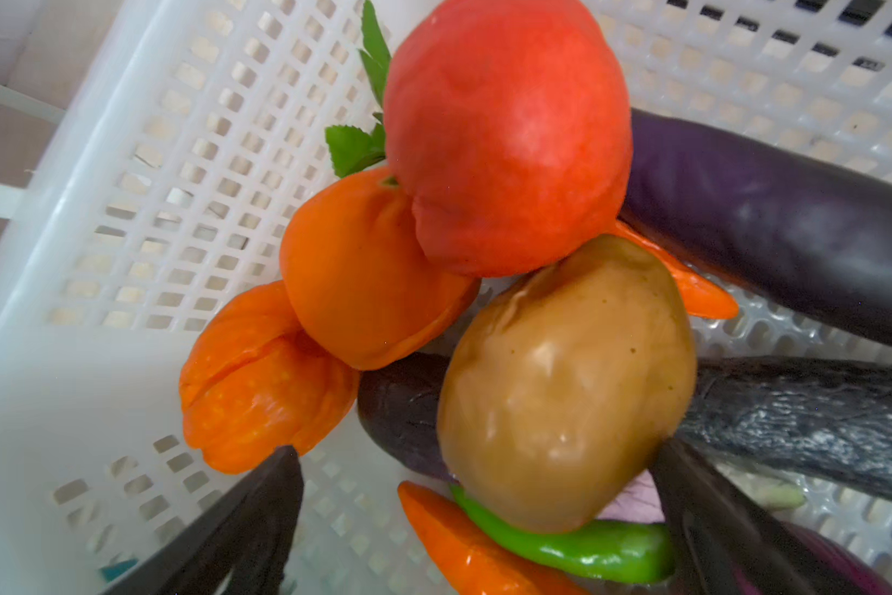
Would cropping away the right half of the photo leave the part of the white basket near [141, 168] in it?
Yes.
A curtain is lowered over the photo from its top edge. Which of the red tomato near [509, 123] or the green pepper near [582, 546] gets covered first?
The red tomato.
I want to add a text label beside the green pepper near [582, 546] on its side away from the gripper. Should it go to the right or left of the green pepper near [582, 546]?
Right.
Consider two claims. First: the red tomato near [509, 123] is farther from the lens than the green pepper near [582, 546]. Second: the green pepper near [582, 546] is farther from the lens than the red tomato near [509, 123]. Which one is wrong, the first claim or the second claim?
The first claim.
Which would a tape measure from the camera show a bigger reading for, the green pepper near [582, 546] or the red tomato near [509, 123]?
The green pepper.
